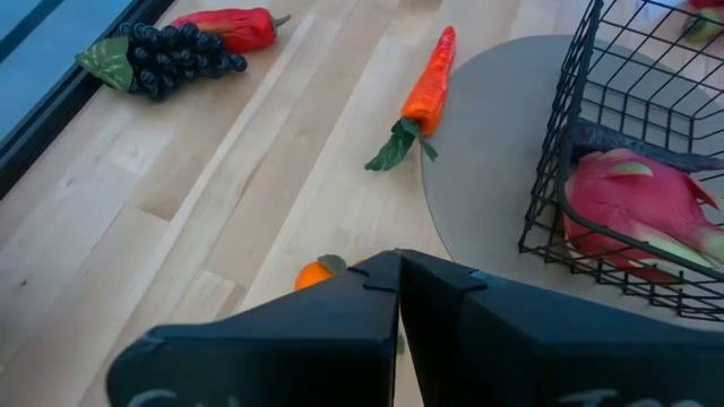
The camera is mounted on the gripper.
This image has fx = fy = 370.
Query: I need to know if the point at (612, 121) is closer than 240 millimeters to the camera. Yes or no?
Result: no
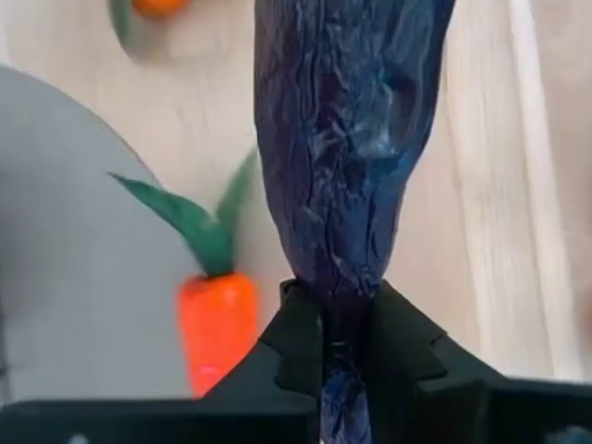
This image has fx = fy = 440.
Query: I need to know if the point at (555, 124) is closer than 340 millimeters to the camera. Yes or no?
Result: yes
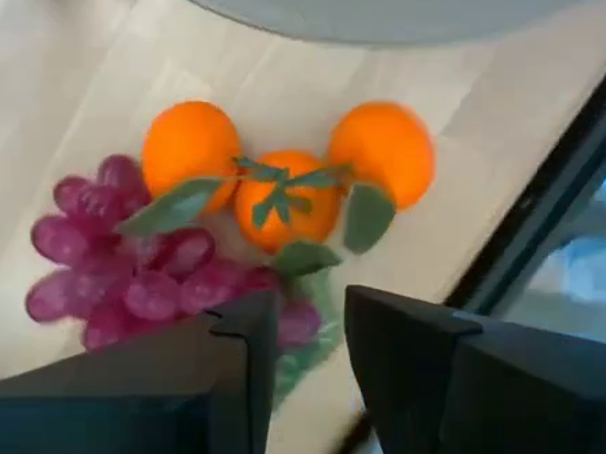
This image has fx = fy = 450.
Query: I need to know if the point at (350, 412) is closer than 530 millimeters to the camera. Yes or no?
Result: yes
